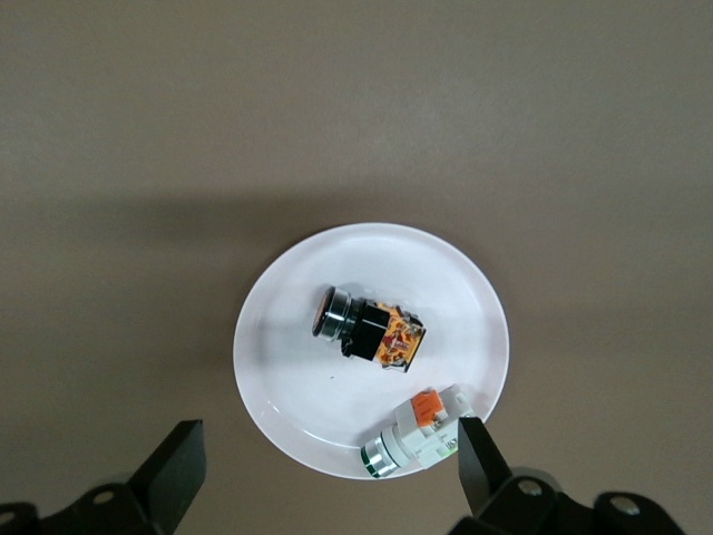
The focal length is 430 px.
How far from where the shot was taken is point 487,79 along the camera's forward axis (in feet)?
0.880

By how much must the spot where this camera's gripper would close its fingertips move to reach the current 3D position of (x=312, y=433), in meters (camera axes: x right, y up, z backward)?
(-0.023, -0.059, -0.149)

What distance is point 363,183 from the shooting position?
280 millimetres

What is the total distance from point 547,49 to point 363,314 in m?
0.200

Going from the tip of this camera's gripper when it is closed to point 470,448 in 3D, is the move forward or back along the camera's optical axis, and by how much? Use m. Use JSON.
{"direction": "back", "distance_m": 0.035}

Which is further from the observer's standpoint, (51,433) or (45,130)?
(51,433)

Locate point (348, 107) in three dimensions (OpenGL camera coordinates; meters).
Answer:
(-0.007, 0.101, -0.270)

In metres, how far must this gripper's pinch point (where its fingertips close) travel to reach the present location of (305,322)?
0.137

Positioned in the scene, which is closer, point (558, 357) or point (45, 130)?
point (45, 130)

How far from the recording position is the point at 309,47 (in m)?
0.262

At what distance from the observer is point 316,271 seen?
28.7 cm

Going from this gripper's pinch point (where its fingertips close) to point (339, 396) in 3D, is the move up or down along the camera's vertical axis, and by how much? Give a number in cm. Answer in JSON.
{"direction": "down", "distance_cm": 3.1}

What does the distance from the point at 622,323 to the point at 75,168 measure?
0.385m

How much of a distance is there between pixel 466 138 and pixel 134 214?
0.221 meters

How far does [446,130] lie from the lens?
0.900 ft

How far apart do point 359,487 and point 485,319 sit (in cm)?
16.3

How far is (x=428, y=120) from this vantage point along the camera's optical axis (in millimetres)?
273

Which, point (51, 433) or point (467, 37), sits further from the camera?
point (51, 433)

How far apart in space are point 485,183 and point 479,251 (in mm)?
45

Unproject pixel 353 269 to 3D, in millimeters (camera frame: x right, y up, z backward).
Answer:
(-4, 0, -287)

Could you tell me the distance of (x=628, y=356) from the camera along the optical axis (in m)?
0.311

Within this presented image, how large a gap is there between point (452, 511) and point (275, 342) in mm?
195

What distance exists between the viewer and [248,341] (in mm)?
291

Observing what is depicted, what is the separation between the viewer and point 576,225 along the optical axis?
0.950 feet

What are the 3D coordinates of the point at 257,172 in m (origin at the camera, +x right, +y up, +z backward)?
(-0.065, 0.062, -0.277)

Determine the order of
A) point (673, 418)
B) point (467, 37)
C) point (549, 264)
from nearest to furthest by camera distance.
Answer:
point (467, 37)
point (549, 264)
point (673, 418)

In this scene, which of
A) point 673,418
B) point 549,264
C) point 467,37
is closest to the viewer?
point 467,37
